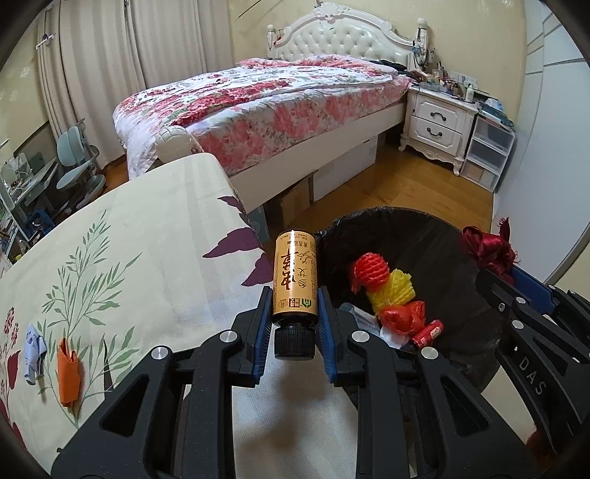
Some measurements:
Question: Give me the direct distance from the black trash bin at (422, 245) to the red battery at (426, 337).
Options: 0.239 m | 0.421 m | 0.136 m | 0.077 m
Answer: 0.136 m

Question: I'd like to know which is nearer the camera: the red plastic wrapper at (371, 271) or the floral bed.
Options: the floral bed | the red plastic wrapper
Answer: the red plastic wrapper

